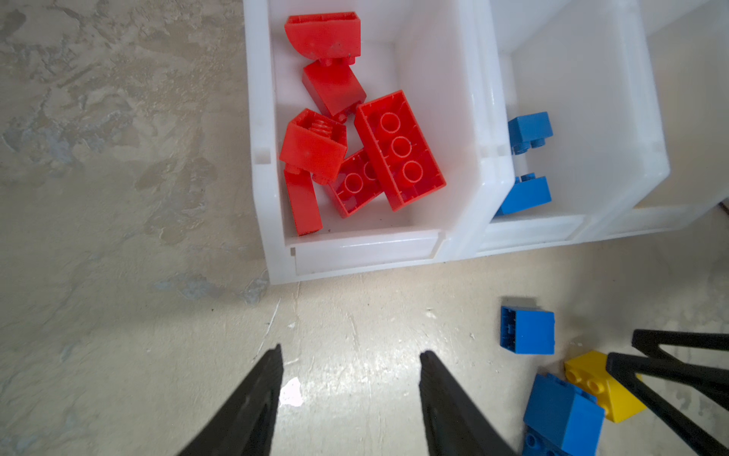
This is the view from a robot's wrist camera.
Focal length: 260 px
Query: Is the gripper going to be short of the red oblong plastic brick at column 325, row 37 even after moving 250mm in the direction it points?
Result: no
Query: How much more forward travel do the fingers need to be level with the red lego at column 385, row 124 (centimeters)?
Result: 11.1cm
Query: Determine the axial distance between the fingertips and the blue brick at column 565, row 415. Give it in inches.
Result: 1.8in
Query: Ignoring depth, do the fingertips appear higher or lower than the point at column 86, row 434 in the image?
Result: higher
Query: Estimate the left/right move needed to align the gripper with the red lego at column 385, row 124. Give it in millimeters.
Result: right: 23mm
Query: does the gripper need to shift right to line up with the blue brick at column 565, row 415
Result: yes
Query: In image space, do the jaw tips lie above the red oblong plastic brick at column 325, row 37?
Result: no
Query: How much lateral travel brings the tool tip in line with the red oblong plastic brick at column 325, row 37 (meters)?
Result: left: 0.015m
